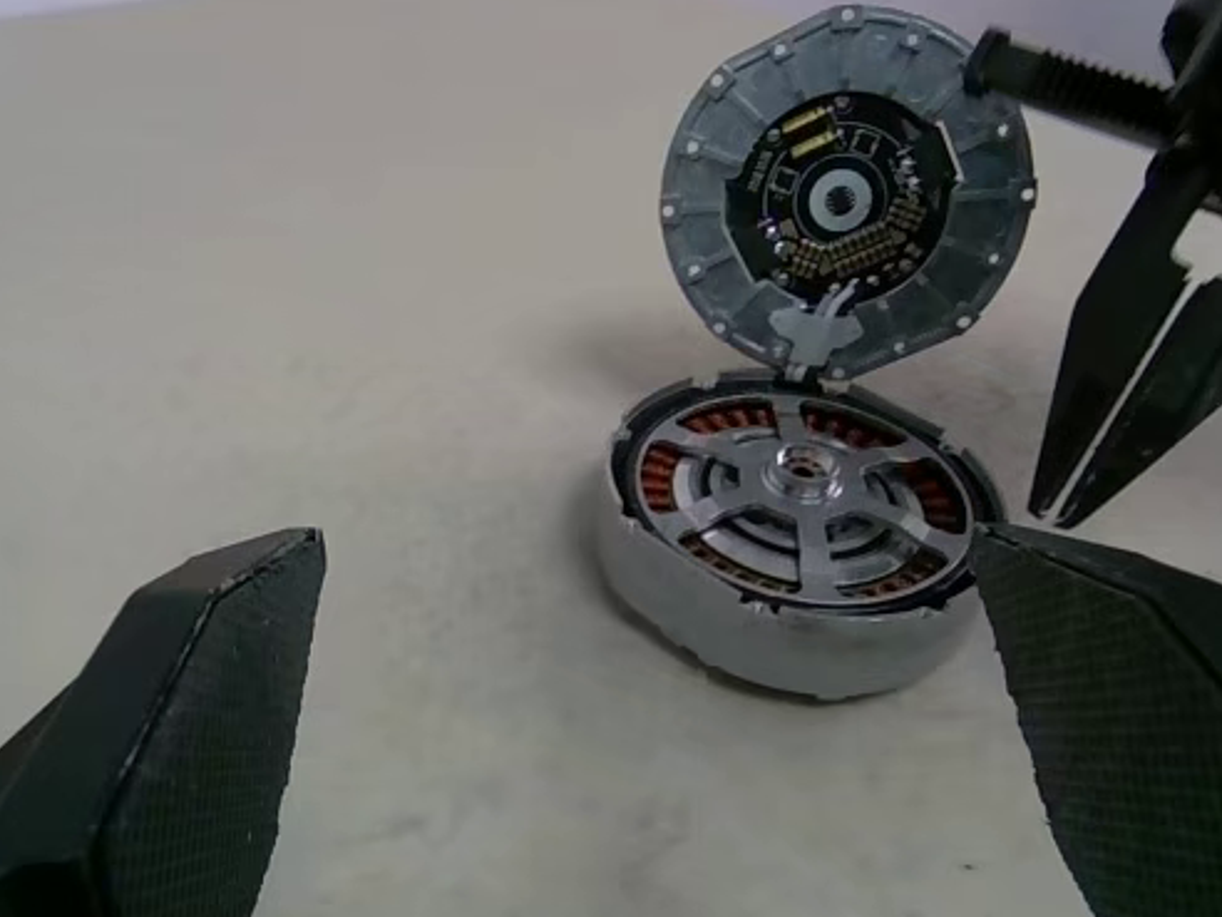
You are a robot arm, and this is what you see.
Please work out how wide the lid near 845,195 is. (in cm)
8.2 centimeters

